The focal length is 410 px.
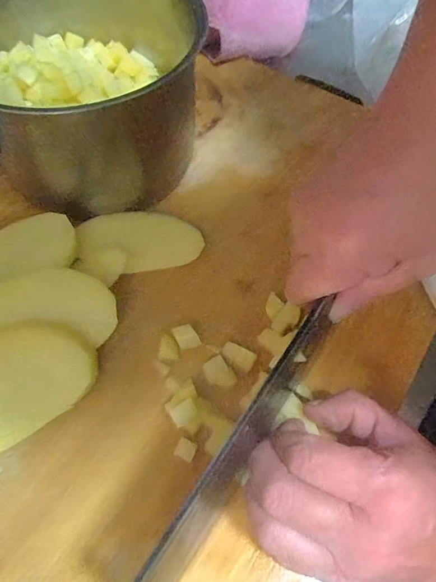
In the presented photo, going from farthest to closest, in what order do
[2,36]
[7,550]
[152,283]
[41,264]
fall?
[2,36] > [152,283] > [41,264] > [7,550]

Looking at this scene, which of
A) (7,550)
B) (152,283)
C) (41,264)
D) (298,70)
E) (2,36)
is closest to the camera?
(7,550)

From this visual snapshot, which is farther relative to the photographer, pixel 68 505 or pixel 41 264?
pixel 41 264

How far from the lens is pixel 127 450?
0.793ft

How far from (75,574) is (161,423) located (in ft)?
0.281

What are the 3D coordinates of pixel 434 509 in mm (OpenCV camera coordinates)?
(91, 92, 172)

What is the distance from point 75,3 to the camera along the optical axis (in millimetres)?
338

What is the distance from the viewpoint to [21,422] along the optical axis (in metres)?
0.230

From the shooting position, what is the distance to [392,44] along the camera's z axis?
39.9 cm

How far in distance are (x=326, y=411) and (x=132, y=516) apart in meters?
0.122

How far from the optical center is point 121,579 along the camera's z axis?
0.211 m

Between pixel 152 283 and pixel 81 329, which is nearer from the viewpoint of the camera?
pixel 81 329

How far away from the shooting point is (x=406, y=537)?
0.559 ft

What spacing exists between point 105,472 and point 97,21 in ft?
1.188

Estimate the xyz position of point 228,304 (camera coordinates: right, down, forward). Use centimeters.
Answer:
(0.8, 0.9, 28.8)

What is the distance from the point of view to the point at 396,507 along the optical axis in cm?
16.8

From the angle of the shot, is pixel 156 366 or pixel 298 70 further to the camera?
pixel 298 70

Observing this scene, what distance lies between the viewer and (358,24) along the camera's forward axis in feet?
1.616

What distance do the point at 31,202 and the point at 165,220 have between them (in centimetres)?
10.7

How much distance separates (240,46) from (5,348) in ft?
1.212

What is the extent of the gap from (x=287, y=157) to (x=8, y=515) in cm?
32.6

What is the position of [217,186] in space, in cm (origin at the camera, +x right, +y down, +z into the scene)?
(-0.1, -8.8, 34.3)

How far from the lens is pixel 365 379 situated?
263 millimetres
